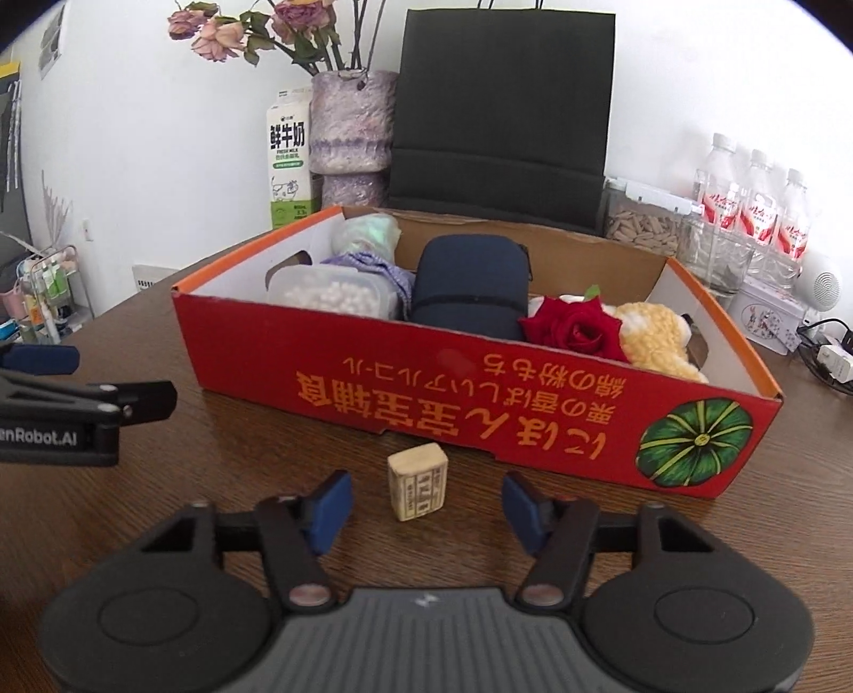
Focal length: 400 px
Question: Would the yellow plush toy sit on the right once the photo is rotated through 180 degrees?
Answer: No.

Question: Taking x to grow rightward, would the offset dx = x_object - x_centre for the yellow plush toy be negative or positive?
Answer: Positive.

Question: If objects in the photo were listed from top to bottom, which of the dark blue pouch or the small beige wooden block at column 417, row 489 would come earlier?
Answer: The dark blue pouch.

